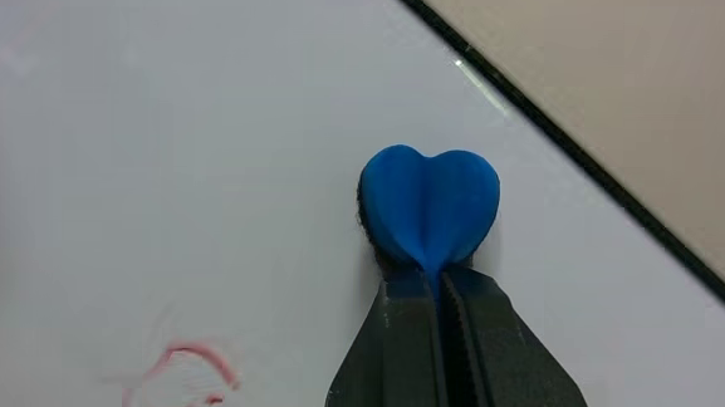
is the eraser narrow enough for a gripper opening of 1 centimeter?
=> No
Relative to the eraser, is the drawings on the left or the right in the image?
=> Left
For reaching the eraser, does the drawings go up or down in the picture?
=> Up
